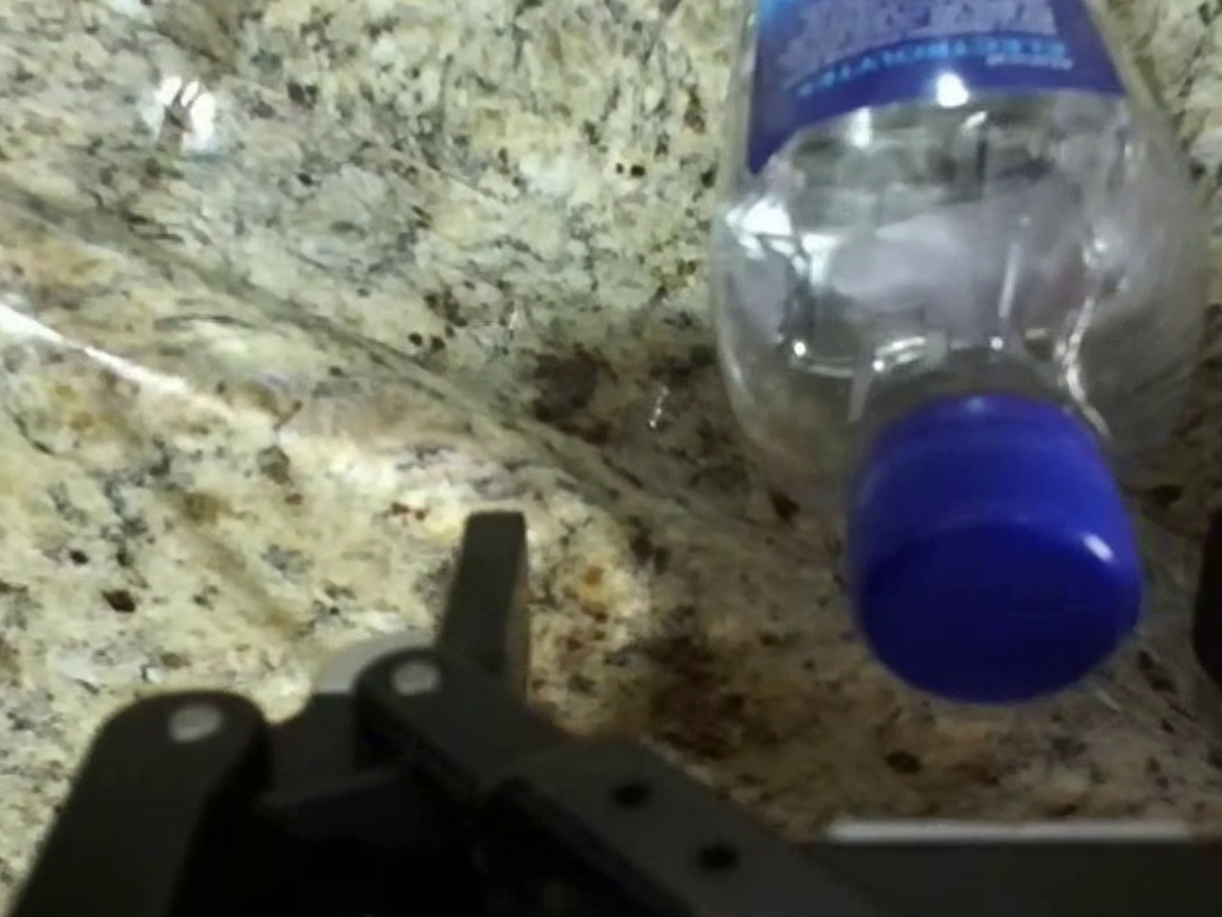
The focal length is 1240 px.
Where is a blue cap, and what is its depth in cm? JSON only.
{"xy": [997, 568], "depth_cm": 12.5}
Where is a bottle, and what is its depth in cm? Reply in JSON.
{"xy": [959, 241], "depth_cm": 15.2}
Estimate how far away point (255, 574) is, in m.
0.23
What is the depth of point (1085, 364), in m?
0.15
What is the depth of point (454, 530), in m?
0.22
